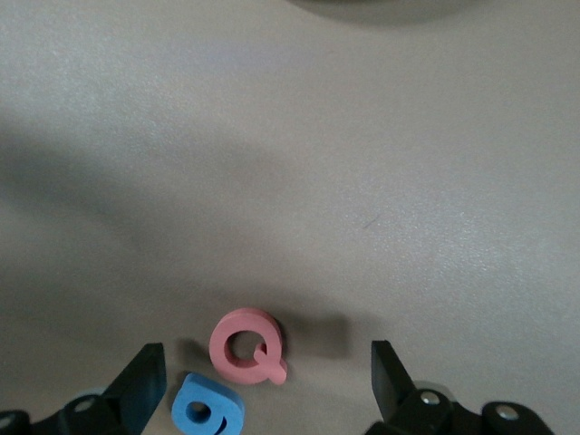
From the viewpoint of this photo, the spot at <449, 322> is 165 millimeters away.
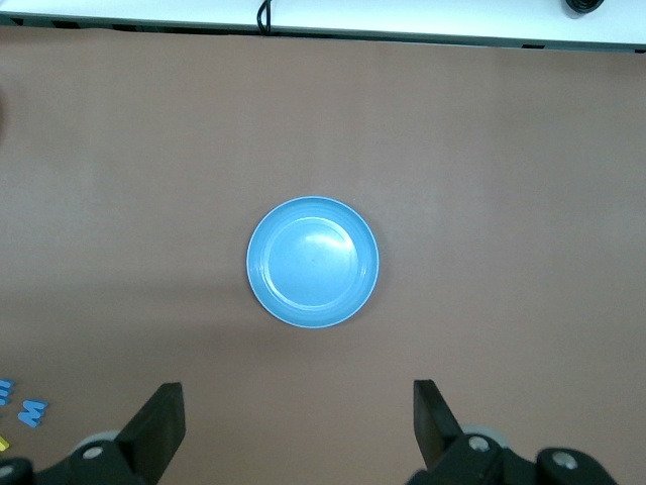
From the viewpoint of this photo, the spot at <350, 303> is 592 millimeters away.
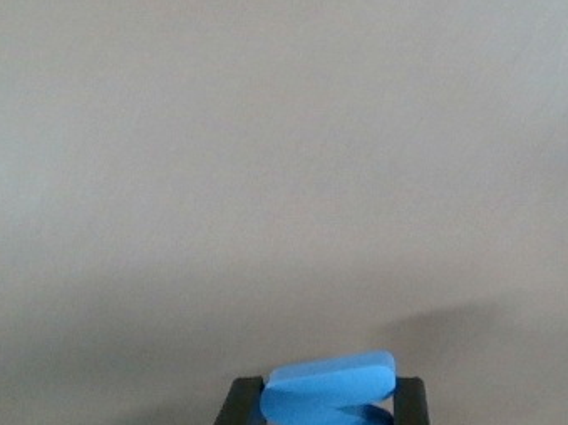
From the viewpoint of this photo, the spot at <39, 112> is 224 millimeters away.
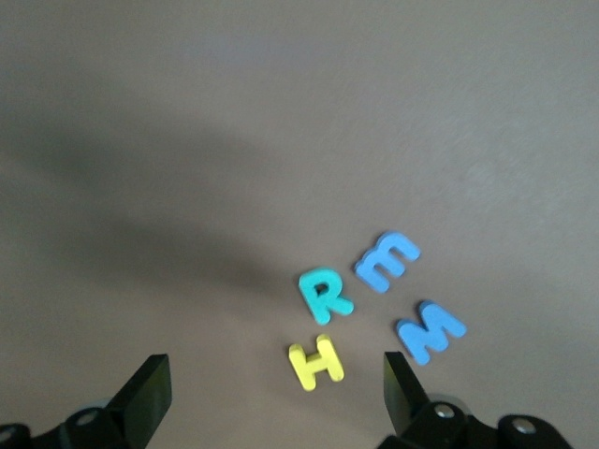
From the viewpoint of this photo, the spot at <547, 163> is 216 millimeters away.
